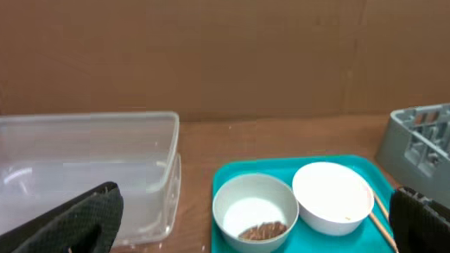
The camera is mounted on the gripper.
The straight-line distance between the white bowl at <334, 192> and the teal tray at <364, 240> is 84 mm.
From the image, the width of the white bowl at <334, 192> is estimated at 122 mm.
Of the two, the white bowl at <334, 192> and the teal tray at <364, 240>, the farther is the white bowl.
